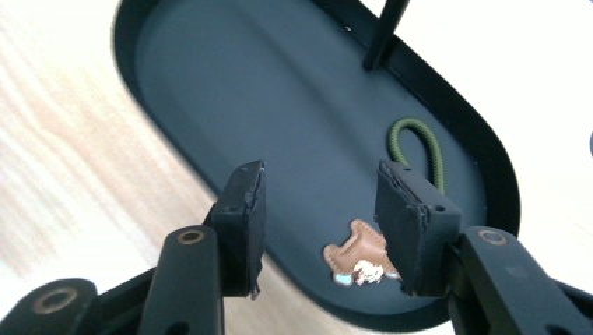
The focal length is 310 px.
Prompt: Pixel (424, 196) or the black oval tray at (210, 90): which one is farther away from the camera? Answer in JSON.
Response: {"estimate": "black oval tray at (210, 90)"}

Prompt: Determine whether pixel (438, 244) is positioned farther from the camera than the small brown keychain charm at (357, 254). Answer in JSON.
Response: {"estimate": false}

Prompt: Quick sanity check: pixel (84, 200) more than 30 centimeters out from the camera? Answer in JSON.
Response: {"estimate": false}

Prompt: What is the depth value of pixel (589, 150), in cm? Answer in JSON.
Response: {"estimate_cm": 21.5}

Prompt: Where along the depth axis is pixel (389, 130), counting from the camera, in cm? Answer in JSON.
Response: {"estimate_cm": 21.5}

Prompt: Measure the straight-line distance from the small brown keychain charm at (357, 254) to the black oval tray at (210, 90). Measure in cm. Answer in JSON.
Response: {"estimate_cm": 15.4}

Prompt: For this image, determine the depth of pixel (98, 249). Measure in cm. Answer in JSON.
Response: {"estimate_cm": 19.8}

